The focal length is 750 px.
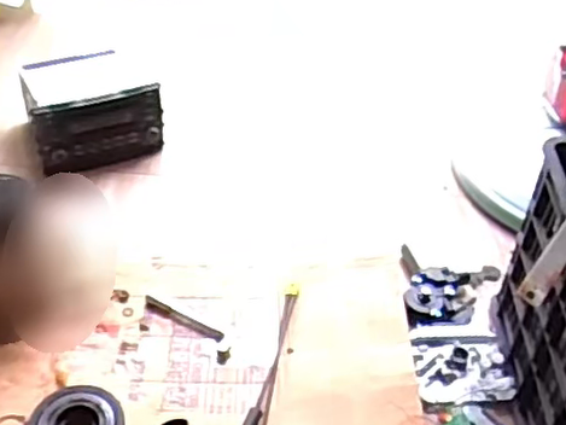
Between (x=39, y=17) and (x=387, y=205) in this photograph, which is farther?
(x=39, y=17)

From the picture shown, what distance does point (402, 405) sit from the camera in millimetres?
888

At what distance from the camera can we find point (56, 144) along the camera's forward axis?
3.968 feet

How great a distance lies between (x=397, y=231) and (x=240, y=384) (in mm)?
417

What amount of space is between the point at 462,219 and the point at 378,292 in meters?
0.275

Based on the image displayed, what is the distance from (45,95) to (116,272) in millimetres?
379

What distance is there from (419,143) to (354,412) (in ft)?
2.053

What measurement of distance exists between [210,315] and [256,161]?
37.8 cm

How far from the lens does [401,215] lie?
124.8cm

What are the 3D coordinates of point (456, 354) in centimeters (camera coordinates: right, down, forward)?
(22.7, 18.5, 98.2)

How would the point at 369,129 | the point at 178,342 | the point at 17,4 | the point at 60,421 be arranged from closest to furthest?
the point at 60,421, the point at 178,342, the point at 369,129, the point at 17,4

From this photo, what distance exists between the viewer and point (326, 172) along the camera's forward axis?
131.4cm

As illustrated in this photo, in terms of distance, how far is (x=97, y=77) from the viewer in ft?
4.203

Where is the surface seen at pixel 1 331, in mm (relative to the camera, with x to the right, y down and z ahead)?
(-362, 153, 972)

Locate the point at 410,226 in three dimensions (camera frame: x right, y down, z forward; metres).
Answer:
(0.209, 0.023, 1.230)

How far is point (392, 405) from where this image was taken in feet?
2.921

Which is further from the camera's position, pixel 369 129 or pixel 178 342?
pixel 369 129

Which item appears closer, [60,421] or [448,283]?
[60,421]

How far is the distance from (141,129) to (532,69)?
73.6 cm

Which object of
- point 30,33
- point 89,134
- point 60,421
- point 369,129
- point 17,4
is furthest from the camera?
point 17,4

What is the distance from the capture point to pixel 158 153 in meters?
1.297

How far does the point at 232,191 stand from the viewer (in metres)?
1.281

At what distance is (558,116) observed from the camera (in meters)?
1.360
